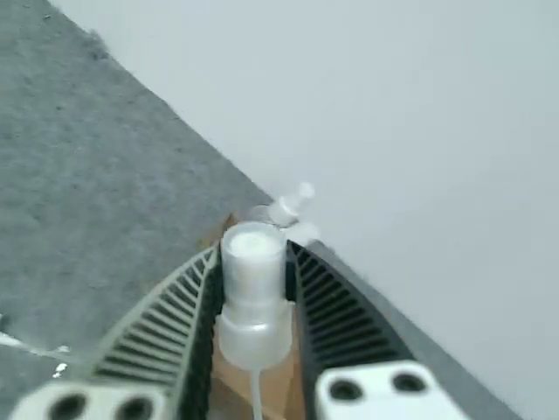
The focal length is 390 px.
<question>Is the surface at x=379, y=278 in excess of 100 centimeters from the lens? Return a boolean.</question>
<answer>false</answer>
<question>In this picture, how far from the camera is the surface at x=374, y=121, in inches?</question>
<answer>17.9 inches</answer>
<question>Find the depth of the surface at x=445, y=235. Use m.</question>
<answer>0.514 meters</answer>
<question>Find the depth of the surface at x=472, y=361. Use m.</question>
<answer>0.630 meters</answer>
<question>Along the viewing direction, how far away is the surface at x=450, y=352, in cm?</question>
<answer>63.3 centimeters</answer>
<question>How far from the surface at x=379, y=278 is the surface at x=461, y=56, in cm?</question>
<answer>31.5 centimeters</answer>
